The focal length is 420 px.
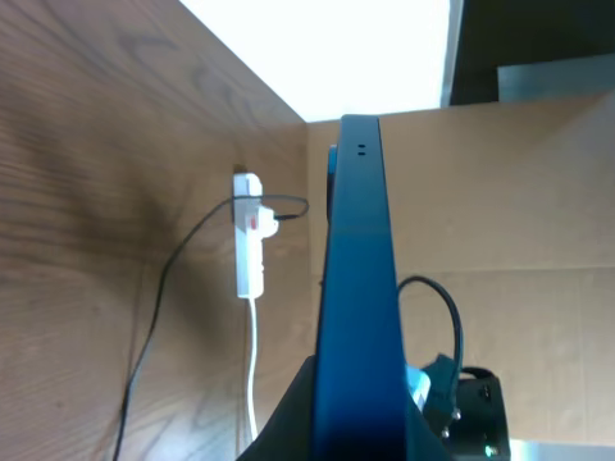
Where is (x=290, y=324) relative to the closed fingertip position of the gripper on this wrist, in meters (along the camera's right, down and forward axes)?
(-0.044, 0.175, 0.837)

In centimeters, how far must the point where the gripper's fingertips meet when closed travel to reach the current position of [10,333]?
33.7

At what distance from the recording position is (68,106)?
39.7 centimetres

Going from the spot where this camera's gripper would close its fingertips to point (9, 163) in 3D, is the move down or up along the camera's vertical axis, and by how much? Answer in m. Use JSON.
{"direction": "up", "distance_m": 0.085}

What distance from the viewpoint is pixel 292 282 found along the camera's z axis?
0.96 meters

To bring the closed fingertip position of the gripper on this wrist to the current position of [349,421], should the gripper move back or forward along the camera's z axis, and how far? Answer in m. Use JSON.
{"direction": "back", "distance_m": 0.034}

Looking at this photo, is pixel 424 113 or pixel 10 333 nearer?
pixel 10 333

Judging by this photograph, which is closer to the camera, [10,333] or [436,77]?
[10,333]

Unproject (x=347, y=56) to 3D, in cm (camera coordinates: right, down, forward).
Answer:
(7.6, -31.8, 75.8)

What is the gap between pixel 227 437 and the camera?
2.116 ft

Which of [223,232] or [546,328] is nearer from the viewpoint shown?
[223,232]

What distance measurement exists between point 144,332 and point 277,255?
1.371 ft

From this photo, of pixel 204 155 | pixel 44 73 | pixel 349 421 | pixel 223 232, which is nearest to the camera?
pixel 349 421

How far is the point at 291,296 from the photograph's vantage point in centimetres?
95.1

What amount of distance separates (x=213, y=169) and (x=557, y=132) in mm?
782

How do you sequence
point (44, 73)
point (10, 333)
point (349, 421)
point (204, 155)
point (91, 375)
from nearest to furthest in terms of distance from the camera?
point (349, 421)
point (10, 333)
point (44, 73)
point (91, 375)
point (204, 155)

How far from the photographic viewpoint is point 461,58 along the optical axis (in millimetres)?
941

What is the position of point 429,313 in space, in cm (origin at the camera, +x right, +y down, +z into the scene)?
(29.7, 20.0, 98.0)

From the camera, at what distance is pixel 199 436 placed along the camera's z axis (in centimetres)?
57.2

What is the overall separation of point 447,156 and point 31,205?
34.01 inches

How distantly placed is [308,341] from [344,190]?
98.6 cm

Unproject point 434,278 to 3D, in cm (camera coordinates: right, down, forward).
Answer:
(31.1, 11.7, 98.4)

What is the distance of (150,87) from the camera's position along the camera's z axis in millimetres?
510

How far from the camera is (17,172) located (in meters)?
0.35

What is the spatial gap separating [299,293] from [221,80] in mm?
520

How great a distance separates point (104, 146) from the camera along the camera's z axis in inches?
17.20

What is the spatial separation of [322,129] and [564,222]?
2.113 feet
